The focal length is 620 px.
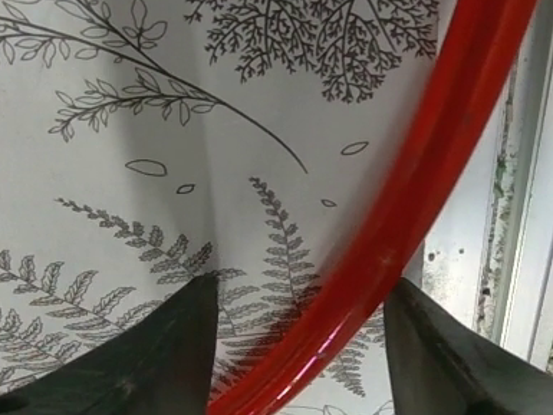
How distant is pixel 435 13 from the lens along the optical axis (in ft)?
0.364

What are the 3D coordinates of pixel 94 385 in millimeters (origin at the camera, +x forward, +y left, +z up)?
(82, 24, -23)

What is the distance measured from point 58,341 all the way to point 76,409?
0.339 feet

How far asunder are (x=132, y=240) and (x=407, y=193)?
0.063 metres

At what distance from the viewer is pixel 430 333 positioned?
10.2cm

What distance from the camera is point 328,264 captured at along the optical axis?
0.147 m

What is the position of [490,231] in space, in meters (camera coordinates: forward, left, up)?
(0.158, -0.055, -0.006)

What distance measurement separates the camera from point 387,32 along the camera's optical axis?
11.3 cm

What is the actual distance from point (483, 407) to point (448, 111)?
0.209 ft

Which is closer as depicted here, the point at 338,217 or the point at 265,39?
the point at 265,39

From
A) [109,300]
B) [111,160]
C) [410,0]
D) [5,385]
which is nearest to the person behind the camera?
[410,0]

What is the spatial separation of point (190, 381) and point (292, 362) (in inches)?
2.11

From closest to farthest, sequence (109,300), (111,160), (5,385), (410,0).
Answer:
(410,0) < (111,160) < (109,300) < (5,385)

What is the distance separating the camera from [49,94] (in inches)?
4.87

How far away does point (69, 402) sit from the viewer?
0.242 feet

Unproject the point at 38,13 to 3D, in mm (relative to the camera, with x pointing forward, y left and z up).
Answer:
(114, 43, 35)

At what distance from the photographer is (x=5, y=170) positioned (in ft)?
0.442

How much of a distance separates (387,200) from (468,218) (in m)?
0.032

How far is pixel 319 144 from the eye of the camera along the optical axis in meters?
0.128

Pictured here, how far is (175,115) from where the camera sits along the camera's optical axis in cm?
12.5

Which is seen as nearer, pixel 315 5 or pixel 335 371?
pixel 315 5

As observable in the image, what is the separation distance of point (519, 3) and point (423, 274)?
0.078 metres

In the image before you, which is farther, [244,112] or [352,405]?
[352,405]
